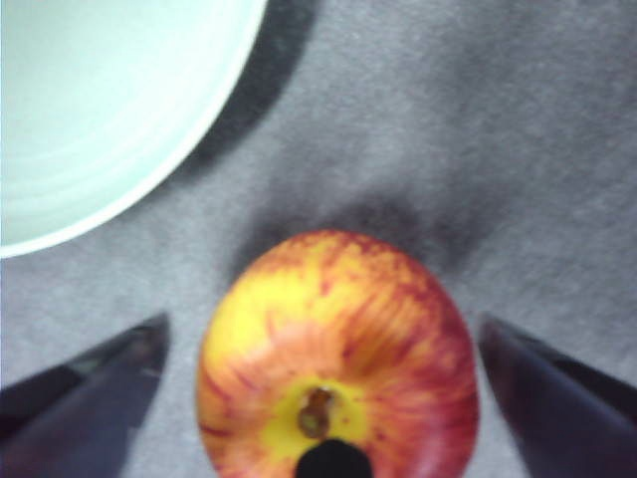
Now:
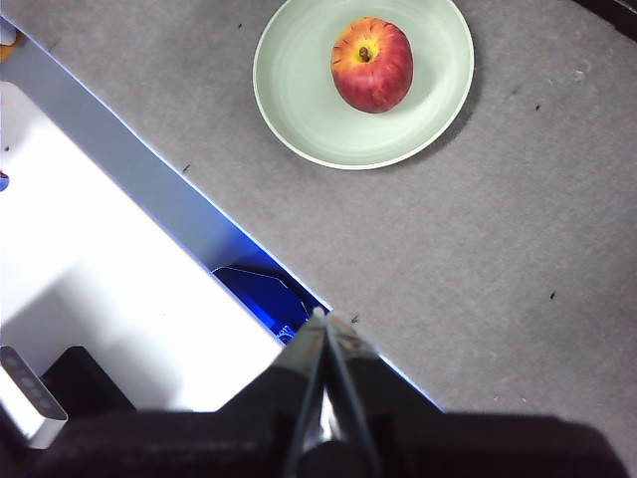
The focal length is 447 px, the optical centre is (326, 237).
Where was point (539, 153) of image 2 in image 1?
[502, 121]
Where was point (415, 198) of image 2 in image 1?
[206, 280]
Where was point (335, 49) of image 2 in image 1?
out of view
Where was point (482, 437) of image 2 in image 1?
on the gripper
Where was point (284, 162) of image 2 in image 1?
out of view
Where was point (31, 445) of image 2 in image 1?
out of view
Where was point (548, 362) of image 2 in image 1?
out of view
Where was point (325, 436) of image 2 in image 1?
moved
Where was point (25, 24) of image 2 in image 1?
out of view
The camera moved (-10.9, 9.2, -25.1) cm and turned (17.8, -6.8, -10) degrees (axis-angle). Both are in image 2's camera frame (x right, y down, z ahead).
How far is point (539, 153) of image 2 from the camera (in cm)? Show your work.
Same point in image 1: (502, 121)
Lens distortion: small
Corrected for the turn = (502, 121) rotated by (-17.8, 6.8, 10) degrees = (568, 297)
Shift in y = 297 - 153 = 144 px
Pixels from centre = 297 - 237 = 60 px
Depth = (focal length * move down - pixels from centre * move ahead) / shift = (447 * 9.2 - 60 * (-25.1)) / 144 = (4112.4 - (-1506)) / 144 = 5618.4 / 144 = 39.0 cm
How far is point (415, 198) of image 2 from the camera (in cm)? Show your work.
Same point in image 1: (206, 280)
Lens distortion: small
Corrected for the turn = (206, 280) rotated by (-17.8, 6.8, 10) degrees = (236, 407)
Shift in y = 407 - 198 = 209 px
Pixels from centre = 407 - 237 = 170 px
Depth = (focal length * move down - pixels from centre * move ahead) / shift = (447 * 9.2 - 170 * (-25.1)) / 209 = (4112.4 - (-4267)) / 209 = 8379.4 / 209 = 40.1 cm
